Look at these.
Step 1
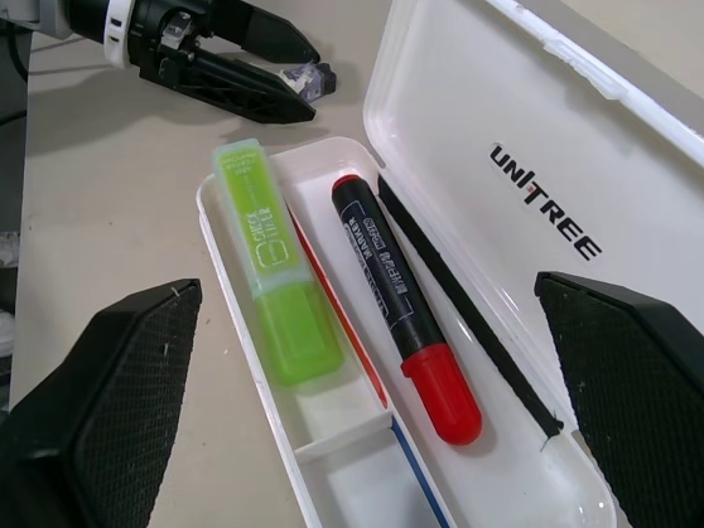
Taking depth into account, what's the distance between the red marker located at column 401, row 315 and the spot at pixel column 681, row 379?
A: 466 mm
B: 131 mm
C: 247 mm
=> B
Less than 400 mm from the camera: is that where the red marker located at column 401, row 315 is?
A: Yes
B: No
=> A
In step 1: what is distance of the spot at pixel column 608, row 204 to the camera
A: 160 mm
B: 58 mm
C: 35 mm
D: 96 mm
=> A
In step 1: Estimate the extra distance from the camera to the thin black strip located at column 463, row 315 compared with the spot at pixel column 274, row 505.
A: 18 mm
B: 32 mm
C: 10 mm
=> B
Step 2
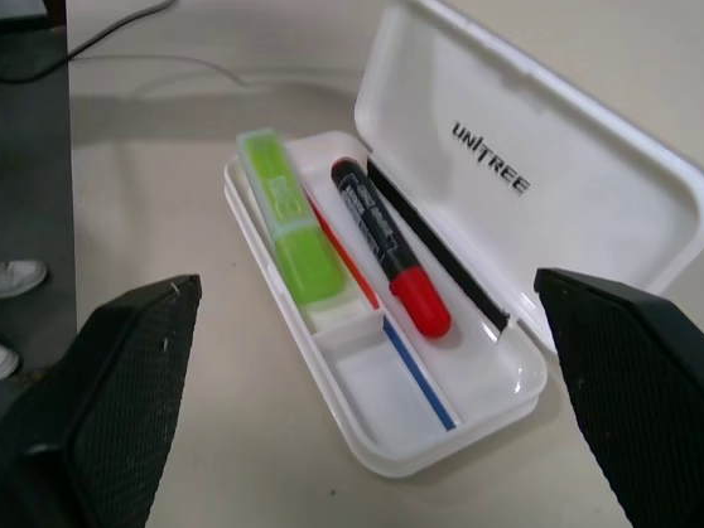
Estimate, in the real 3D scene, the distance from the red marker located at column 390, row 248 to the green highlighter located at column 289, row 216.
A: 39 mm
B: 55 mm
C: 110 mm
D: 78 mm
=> B
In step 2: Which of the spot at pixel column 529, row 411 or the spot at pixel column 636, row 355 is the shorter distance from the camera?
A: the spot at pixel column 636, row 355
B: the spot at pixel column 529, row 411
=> A
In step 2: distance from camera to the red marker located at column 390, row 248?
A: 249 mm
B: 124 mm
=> A
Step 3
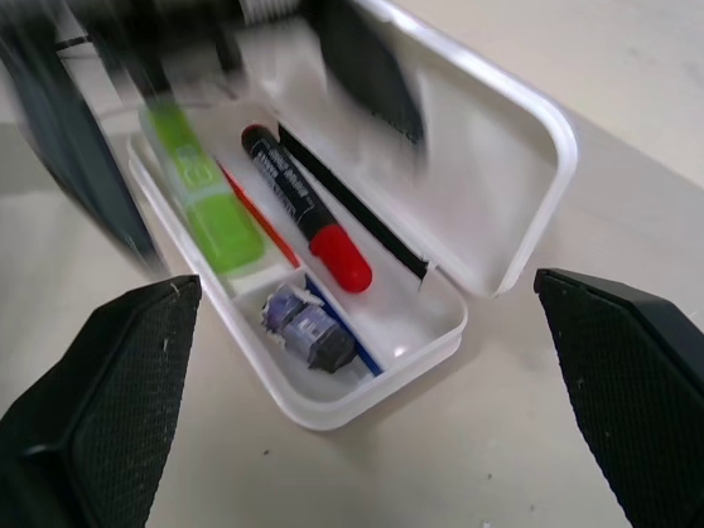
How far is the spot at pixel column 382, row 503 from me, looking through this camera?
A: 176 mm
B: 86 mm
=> A
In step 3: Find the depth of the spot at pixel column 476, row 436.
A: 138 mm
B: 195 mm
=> B
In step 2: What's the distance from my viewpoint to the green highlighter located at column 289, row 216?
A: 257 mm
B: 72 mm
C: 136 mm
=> A
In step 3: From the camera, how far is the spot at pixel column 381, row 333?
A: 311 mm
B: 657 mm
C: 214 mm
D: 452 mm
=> C
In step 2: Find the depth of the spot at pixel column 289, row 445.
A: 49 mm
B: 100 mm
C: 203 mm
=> C
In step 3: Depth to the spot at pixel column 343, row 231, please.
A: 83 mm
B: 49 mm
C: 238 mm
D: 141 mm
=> C
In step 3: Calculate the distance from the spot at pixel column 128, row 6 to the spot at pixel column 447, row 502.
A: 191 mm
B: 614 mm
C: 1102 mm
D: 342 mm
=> A
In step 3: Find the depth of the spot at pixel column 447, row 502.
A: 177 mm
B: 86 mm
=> A
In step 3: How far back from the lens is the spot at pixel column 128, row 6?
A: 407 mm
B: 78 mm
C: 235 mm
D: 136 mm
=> D
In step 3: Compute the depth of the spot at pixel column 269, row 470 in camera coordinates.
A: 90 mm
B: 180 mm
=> B
